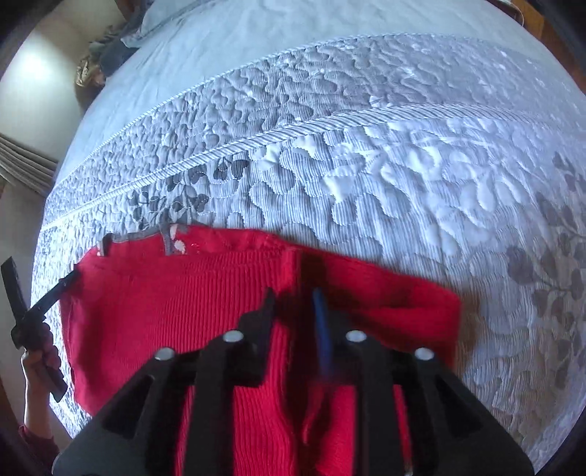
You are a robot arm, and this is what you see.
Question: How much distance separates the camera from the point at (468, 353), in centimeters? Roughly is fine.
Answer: Somewhere near 9 cm.

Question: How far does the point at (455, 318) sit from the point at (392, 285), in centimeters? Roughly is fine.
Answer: Close to 4 cm.

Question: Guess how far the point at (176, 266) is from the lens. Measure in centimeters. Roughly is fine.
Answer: It's about 17 cm away.

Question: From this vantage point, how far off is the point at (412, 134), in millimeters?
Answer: Roughly 135 mm.

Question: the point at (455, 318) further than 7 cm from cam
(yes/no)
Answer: yes

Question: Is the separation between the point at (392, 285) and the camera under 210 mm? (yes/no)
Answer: yes

